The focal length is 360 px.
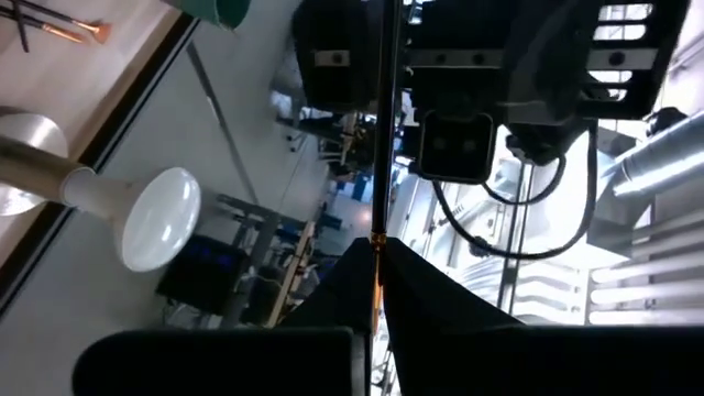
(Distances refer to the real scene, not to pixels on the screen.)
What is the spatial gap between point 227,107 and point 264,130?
96.0cm

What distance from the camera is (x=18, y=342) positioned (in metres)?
1.472

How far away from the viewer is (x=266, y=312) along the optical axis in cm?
292.7

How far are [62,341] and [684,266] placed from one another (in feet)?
11.001

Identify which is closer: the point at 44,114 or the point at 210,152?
the point at 44,114

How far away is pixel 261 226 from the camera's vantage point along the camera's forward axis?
3238 mm

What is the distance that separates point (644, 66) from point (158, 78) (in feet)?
1.640

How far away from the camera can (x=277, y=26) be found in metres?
3.076

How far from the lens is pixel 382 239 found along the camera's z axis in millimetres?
99

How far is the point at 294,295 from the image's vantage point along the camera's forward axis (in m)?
2.946

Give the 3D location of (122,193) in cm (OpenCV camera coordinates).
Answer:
(-19.0, -0.2, 29.8)

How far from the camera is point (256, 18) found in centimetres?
264.3

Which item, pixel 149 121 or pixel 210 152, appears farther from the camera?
pixel 210 152

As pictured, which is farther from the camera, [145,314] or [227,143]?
[227,143]

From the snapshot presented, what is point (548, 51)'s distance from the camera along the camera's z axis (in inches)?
6.57

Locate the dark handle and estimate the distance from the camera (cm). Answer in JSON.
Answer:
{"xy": [383, 110], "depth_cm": 9.2}

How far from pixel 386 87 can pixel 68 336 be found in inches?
90.09

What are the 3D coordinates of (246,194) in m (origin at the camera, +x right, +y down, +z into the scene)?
(-1.060, -0.010, 3.694)
